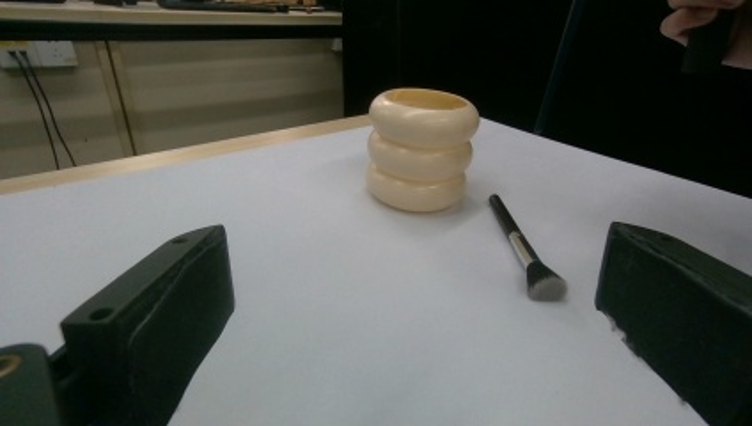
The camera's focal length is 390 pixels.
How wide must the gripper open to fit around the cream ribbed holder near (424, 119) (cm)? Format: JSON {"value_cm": 9.4}
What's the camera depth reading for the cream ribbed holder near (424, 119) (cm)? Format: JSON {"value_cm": 31.8}
